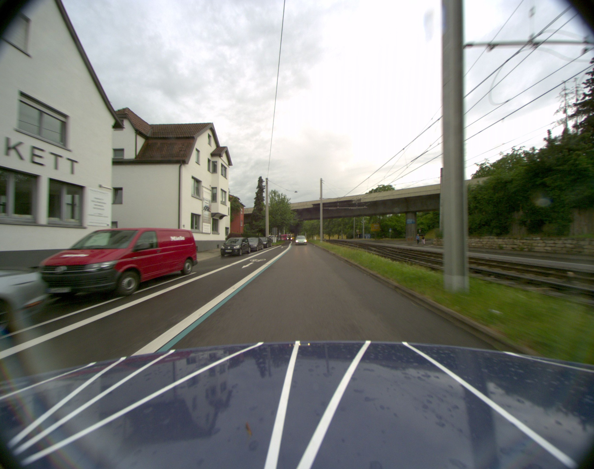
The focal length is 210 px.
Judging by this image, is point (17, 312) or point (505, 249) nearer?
point (17, 312)

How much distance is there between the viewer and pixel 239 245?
1703 centimetres

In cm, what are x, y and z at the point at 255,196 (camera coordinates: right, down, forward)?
(-1015, -953, 4984)

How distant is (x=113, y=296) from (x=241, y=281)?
3680 millimetres

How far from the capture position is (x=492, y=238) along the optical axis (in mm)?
22217

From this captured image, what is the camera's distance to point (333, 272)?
8874 millimetres

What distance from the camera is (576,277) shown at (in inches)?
295

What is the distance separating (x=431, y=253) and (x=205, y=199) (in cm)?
2010

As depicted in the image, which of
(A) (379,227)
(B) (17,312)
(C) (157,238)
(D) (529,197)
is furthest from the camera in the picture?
(A) (379,227)

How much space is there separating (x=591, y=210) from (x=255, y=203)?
47.3 metres

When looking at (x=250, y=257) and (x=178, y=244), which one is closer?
(x=178, y=244)

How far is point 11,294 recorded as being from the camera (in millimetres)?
3433

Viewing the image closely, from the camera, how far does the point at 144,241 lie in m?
6.74

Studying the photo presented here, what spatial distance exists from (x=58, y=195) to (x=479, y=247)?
34971mm

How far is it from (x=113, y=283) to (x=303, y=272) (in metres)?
6.33

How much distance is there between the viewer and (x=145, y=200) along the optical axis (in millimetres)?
16542

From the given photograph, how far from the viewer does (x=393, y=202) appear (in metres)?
44.9

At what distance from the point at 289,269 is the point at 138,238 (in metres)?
6.13

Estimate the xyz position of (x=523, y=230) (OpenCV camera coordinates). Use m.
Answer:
(22.27, -0.57, 20.62)

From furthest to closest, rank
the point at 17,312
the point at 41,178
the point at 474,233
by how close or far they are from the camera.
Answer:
the point at 474,233
the point at 41,178
the point at 17,312

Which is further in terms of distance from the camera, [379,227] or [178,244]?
[379,227]

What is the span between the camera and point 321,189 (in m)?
33.7

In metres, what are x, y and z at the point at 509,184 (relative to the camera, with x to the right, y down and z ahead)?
(20.52, -5.06, 20.22)
